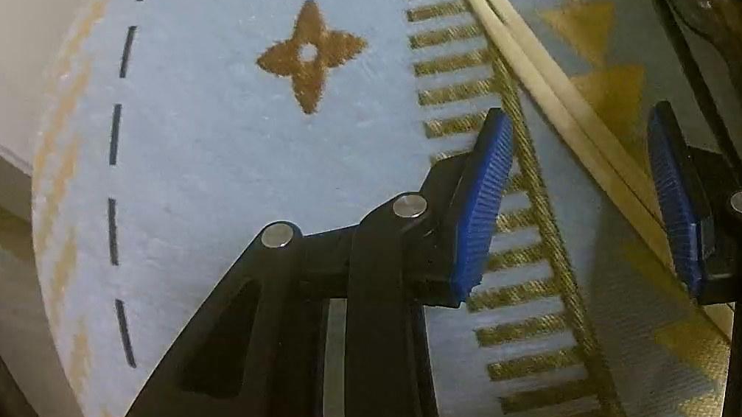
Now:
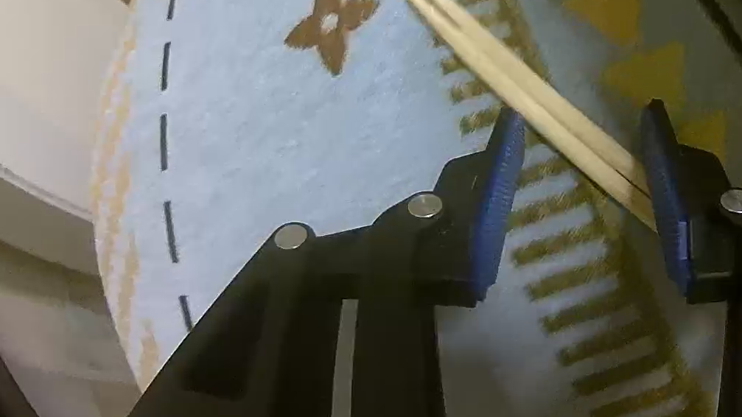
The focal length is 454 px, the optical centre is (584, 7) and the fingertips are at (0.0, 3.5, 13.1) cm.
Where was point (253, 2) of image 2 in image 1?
[232, 6]
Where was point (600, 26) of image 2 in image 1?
[593, 116]
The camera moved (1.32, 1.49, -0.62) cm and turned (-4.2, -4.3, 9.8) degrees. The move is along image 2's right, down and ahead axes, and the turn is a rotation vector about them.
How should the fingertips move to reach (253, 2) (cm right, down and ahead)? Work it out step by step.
Match in image 1: (232, 6)
Lens distortion: too large to triangulate
Depth: about 15.9 cm
Right of the camera: about -14.4 cm
Down from the camera: about -0.2 cm
Offset = (right, down, depth) - fingertips = (-14.4, -0.2, 15.9) - (0.0, 3.5, 13.1) = (-14.4, -3.7, 2.8) cm
Would the fingertips close on that exact spot? no
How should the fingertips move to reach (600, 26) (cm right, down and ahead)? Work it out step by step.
Match in image 1: (593, 116)
Lens distortion: small
Without the rotation = (593, 116) rotated by (4.2, 4.3, -9.8) degrees = (642, 76)
Disparity in y = 76 - 26 = 50 px
Pixels from centre = 76 - 7 = 69 px
Depth = (focal length * move down - pixels from centre * move ahead) / disparity = (454 * 1.49 - 69 * (-0.62)) / 50 = (676.46 - (-42.78)) / 50 = 719.24 / 50 = 14.4 cm
Right of the camera = (x - centre x) * depth / focal length = (600 - 584) * 14.4 / 454 = 0.5 cm
Down from the camera = (y - centre y) * depth / focal length = (26 - 7) * 14.4 / 454 = 0.6 cm
Offset = (right, down, depth) - fingertips = (0.5, 0.6, 14.4) - (0.0, 3.5, 13.1) = (0.5, -2.9, 1.3) cm
Would the fingertips close on that exact spot? no
